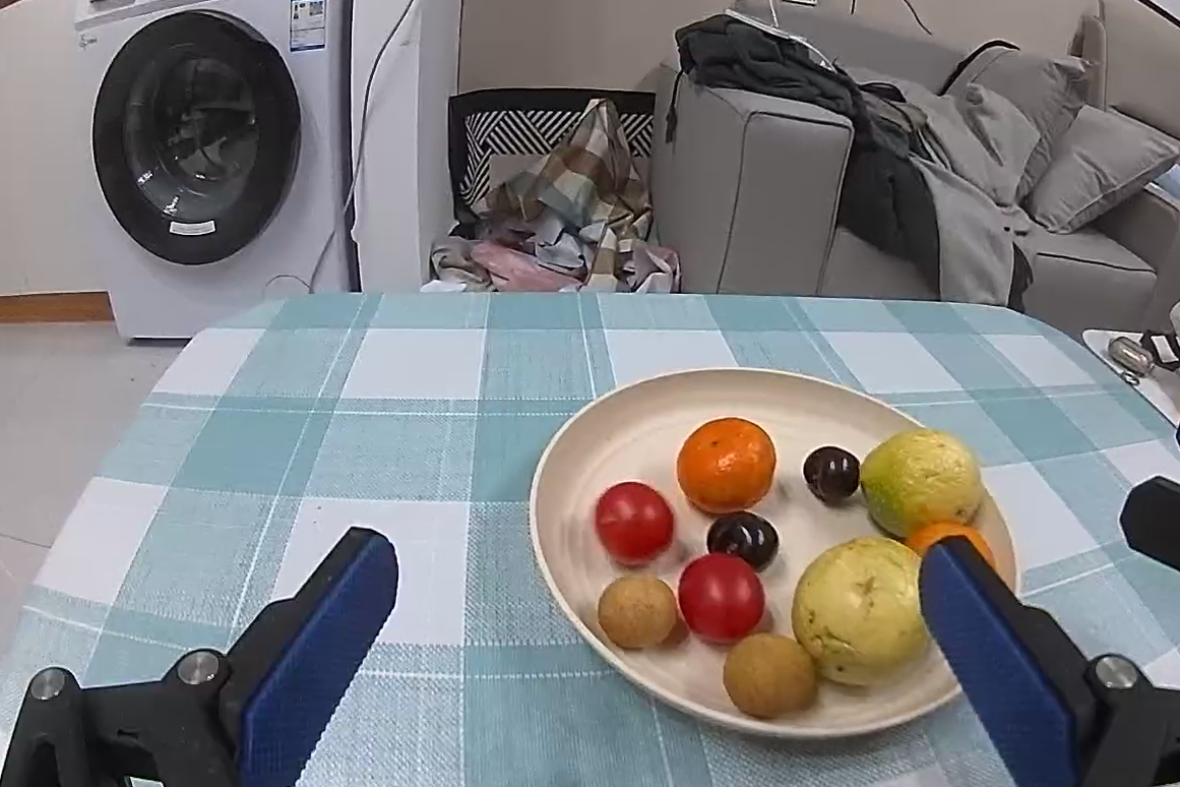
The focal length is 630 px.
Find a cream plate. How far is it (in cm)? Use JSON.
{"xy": [630, 434], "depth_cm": 28.7}
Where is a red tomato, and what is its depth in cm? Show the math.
Location: (630, 512)
Opposite edges: (603, 493), (662, 552)
Span in the image = √((662 − 603)² + (552 − 493)²) = 83 px
True span ≈ 3.0 cm
Depth = focal length × true span ÷ span in the image = 630 × 3.0 ÷ 83 = 22.8 cm
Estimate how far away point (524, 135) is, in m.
1.49
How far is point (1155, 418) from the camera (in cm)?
36.9
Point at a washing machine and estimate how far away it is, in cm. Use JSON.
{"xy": [212, 35], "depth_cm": 76.2}
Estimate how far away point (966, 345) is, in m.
0.44
